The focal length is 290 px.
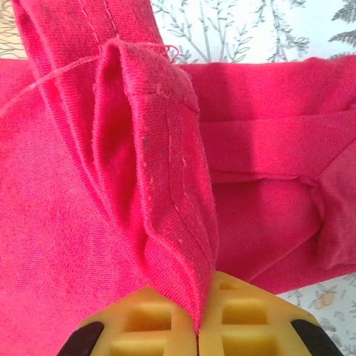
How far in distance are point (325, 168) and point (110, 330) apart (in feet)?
0.47

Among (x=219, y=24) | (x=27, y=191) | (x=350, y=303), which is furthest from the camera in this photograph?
(x=350, y=303)

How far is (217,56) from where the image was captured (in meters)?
0.16

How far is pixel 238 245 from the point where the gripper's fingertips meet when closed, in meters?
0.07

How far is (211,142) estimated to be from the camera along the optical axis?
15.1 cm

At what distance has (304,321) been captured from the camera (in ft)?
0.20

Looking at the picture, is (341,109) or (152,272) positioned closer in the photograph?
(152,272)

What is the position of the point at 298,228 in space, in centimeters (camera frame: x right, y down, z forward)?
(7.0, 2.9, 16.3)

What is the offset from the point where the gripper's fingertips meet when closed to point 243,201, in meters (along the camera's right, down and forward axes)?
(0.030, -0.023, 0.065)

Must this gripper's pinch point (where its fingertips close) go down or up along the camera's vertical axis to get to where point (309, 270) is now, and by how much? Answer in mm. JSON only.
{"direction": "down", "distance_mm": 24}

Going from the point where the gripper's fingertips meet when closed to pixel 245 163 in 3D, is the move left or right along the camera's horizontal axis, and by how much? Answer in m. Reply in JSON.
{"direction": "right", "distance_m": 0.030}

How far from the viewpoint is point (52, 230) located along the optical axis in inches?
5.32

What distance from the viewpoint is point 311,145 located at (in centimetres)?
15.7

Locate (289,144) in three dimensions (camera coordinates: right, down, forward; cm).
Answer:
(6.1, -1.8, 15.5)

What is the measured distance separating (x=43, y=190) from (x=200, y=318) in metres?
0.10

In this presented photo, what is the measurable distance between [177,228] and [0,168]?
0.337 feet

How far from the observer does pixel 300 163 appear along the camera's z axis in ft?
0.51

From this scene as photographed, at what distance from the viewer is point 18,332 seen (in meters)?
0.14

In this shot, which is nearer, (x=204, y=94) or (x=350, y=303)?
(x=204, y=94)

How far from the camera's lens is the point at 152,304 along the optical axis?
7.2cm

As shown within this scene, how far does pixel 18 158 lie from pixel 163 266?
9.7cm

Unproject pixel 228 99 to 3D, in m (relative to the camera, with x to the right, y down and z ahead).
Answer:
(0.028, -0.042, 0.156)

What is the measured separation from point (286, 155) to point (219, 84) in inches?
2.07

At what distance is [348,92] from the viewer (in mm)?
168

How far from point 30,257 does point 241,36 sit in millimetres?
160

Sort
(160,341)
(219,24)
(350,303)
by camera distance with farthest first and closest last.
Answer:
1. (350,303)
2. (219,24)
3. (160,341)

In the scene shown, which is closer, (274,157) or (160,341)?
(160,341)
